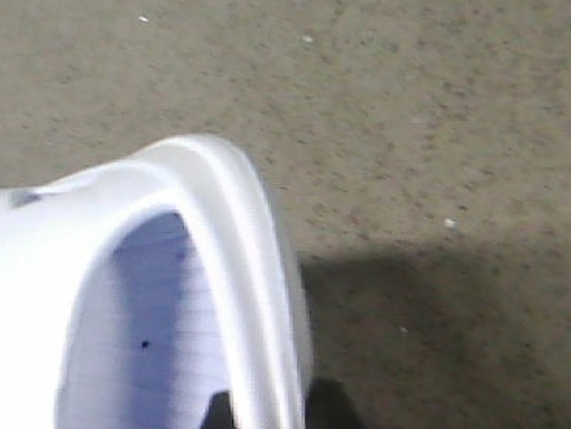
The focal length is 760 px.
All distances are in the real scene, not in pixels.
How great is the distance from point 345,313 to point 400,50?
13.9 centimetres

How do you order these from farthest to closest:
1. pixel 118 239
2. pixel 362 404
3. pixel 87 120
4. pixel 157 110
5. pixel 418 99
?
pixel 87 120 → pixel 157 110 → pixel 418 99 → pixel 362 404 → pixel 118 239

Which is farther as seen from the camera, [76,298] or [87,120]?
[87,120]

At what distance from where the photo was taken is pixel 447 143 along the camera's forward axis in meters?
0.325

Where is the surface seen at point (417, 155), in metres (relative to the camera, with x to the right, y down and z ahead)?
(0.057, -0.025, 0.330)

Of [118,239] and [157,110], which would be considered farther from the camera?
[157,110]

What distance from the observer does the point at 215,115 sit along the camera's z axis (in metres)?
0.415

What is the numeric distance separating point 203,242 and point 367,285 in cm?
20.2

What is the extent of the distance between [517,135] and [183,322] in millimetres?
201

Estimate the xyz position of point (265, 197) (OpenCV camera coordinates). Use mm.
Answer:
(-3, -3, 119)

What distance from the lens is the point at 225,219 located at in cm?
11.4

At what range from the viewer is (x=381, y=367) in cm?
28.4

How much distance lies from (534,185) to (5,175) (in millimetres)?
339

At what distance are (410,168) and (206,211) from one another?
0.734ft

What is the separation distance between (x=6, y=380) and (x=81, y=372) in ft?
0.059

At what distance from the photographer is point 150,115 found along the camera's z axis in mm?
444

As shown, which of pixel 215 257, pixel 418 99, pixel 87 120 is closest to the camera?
pixel 215 257

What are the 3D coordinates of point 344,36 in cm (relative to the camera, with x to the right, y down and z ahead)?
(3.0, -9.2, 39.5)

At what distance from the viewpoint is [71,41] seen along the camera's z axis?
0.534 m

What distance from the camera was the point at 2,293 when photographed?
5.34 inches

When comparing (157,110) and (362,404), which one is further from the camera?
(157,110)

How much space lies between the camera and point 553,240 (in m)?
0.277

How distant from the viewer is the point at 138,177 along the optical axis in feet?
0.436
